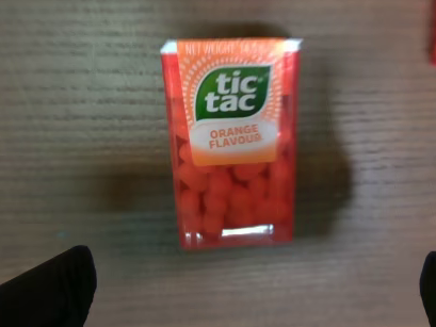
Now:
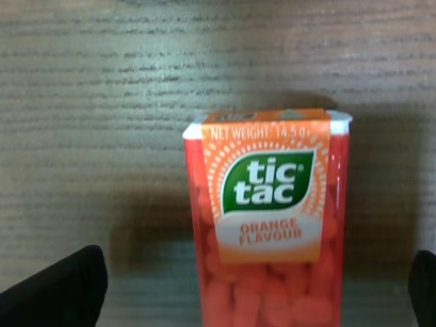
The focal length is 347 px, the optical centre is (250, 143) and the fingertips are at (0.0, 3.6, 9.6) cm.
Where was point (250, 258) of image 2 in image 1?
[219, 159]
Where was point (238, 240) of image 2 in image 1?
[208, 144]
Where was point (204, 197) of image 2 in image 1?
[179, 107]
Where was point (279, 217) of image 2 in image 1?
[243, 123]
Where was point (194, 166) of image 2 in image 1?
[170, 79]
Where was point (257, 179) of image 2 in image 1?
[224, 90]
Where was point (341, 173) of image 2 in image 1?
[293, 85]
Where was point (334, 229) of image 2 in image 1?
[287, 134]
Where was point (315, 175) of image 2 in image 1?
[271, 86]
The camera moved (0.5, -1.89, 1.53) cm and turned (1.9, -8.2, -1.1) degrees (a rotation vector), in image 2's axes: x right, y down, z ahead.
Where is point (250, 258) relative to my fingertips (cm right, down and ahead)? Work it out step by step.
Match in image 1: (219, 159)
Lens distortion: small
Without the rotation = (219, 159) rotated by (-1.9, 8.2, 1.1) degrees = (268, 170)
Disparity in y = 170 − 258 = -88 px
Pixels from centre = 170 − 143 = 27 px
Depth = (focal length × move down − pixels from centre × move ahead) / disparity = (347 × (-1.89) − 27 × 1.53) / (-88) = (-655.83 − 41.31) / (-88) = -697.14 / (-88) = 7.9 cm
Right of the camera = (x − centre x) × depth / focal length = (250 − 250) × 7.9 / 347 = 0.0 cm
Down from the camera = (y − centre y) × depth / focal length = (258 − 143) × 7.9 / 347 = 2.6 cm
Offset = (right, down, depth) − fingertips = (0.0, 2.6, 7.9) − (0.0, 3.6, 9.6) = (0.0, -1.0, -1.7) cm
Between the fingers? maybe
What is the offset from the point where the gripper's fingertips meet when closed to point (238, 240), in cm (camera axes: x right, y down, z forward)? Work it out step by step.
Match in image 1: (208, 144)
Lens distortion: small
Without the rotation = (208, 144) rotated by (-1.9, 8.2, 1.1) degrees = (258, 155)
Disparity in y = 155 − 240 = -85 px
Pixels from centre = 155 − 143 = 12 px
Depth = (focal length × move down − pixels from centre × move ahead) / disparity = (347 × (-1.89) − 12 × 1.53) / (-85) = (-655.83 − 18.36) / (-85) = -674.19 / (-85) = 7.9 cm
Right of the camera = (x − centre x) × depth / focal length = (238 − 250) × 7.9 / 347 = -0.3 cm
Down from the camera = (y − centre y) × depth / focal length = (240 − 143) × 7.9 / 347 = 2.2 cm
Offset = (right, down, depth) − fingertips = (-0.3, 2.2, 7.9) − (0.0, 3.6, 9.6) = (-0.3, -1.4, -1.7) cm
Between the fingers? no
